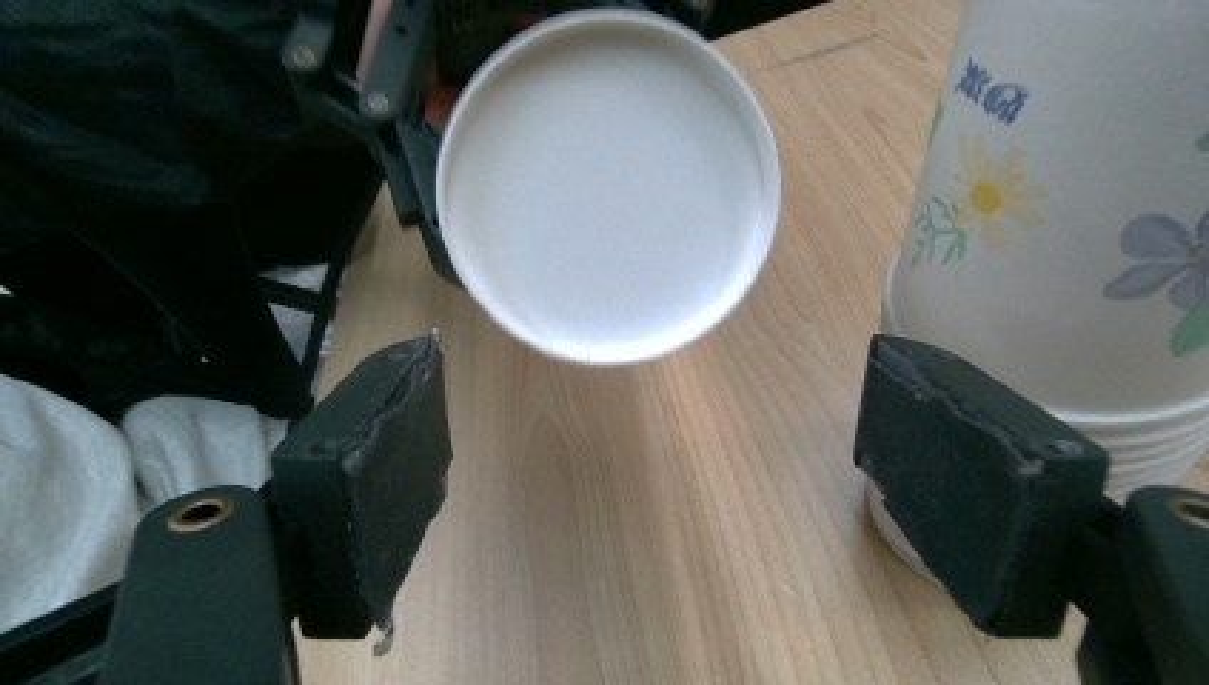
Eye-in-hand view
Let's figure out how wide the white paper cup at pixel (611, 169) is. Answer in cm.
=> 5.3 cm
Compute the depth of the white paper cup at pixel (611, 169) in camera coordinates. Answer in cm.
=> 9.6 cm
